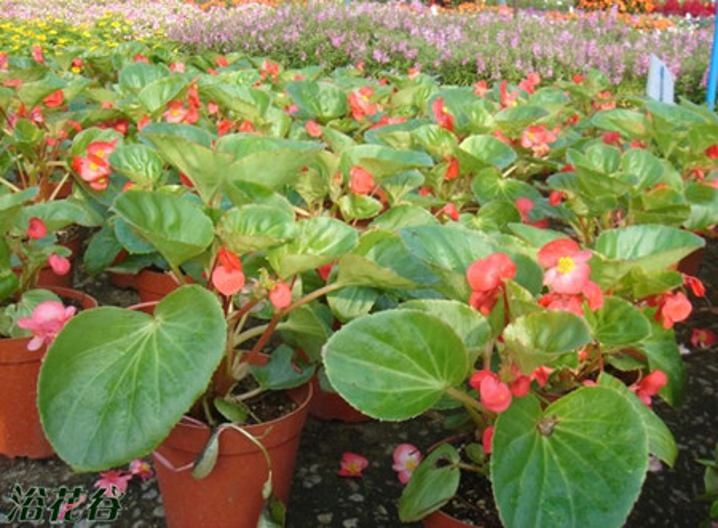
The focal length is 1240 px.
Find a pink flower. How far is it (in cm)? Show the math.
Pixel: (45, 323)
Edge pixels: (27, 343), (74, 307)
Span in pixels = sqrt((74 - 27)^2 + (343 - 307)^2) = 59 px
Physical span: about 4.4 cm
Distance from the camera = focal length * physical span / span in pixels = 1240 * 4.4 / 59 = 92.5 cm
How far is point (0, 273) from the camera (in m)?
1.069
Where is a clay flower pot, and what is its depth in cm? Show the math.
Pixel: (153, 284)
Edge pixels: (136, 286), (177, 283)
Span in pixels = sqrt((177 - 136)^2 + (286 - 283)^2) = 41 px
Physical span: about 4.4 cm
Distance from the camera = focal length * physical span / span in pixels = 1240 * 4.4 / 41 = 133.1 cm
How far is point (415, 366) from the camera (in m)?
0.816
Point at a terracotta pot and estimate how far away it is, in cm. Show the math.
Pixel: (332, 405)
Edge pixels: (313, 394), (367, 420)
Span in pixels = sqrt((367 - 313)^2 + (420 - 394)^2) = 60 px
Physical span: about 5.8 cm
Distance from the camera = focal length * physical span / span in pixels = 1240 * 5.8 / 60 = 119.9 cm
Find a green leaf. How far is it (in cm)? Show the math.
Pixel: (128, 377)
Edge pixels: (50, 441), (217, 302)
Span in pixels = sqrt((217 - 50)^2 + (441 - 302)^2) = 217 px
Physical span: about 14.7 cm
Distance from the camera = focal length * physical span / span in pixels = 1240 * 14.7 / 217 = 84.0 cm
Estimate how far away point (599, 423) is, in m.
0.797
